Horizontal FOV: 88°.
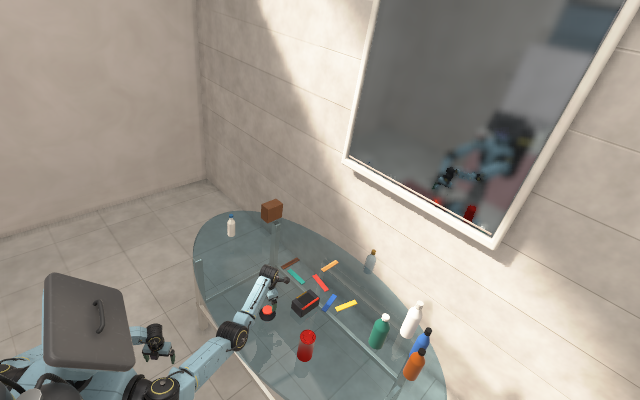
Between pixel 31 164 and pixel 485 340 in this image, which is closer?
pixel 485 340

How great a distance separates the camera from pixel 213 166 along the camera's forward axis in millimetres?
3707

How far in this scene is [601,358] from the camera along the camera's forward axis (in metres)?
1.49

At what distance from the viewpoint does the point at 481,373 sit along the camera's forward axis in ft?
6.52

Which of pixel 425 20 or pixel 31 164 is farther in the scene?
pixel 31 164

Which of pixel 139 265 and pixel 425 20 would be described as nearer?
pixel 425 20

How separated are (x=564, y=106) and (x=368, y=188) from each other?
1132mm

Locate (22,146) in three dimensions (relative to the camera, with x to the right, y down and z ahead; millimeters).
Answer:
(-2307, -415, 2563)

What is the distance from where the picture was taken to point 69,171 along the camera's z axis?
2.88m

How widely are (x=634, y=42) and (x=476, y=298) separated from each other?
132.3 centimetres

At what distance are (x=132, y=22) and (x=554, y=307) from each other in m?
3.45

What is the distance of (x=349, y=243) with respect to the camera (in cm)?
247.2

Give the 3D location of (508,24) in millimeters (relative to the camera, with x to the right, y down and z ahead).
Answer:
(743, -691, 1302)

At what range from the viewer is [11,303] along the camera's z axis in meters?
2.30

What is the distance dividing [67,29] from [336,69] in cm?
202.9

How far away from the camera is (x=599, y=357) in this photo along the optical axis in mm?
1497

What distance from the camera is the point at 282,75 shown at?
95.25 inches

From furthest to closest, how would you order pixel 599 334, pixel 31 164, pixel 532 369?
pixel 31 164 > pixel 532 369 > pixel 599 334

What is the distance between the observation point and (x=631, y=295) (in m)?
1.34

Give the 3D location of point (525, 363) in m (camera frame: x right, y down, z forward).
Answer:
(1.096, 0.872, 1.763)

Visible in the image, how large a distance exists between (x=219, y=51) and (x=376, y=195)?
1.94 meters

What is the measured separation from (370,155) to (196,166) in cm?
245.6

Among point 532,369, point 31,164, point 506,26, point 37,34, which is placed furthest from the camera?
point 31,164
